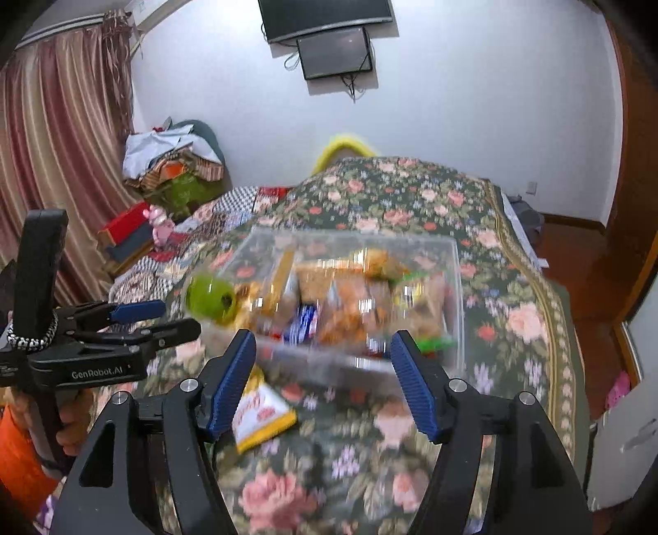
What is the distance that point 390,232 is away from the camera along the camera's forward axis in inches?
19.44

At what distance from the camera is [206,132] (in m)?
1.451

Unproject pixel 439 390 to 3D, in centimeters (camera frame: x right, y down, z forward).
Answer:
(3.9, 3.9, 7.2)

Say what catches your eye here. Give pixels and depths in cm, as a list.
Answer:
- glossy foil packet [258,416]: 19.5 cm
- shiny translucent green plastic cup [211,299]: 22.6 cm

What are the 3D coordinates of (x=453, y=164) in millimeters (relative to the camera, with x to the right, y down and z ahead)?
(798, -662, 1295)

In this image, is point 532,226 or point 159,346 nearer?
point 159,346

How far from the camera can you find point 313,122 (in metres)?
1.356

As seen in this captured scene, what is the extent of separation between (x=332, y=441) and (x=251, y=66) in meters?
1.797

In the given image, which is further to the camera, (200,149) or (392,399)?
(200,149)

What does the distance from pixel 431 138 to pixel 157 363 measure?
1577 mm

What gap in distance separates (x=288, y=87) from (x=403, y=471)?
169.5cm

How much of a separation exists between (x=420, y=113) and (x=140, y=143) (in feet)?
6.049

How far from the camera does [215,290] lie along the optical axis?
0.747 ft

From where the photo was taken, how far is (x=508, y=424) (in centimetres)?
5.6

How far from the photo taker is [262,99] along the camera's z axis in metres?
1.306

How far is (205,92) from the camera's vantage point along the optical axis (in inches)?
51.57

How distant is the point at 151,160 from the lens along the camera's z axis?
1220mm
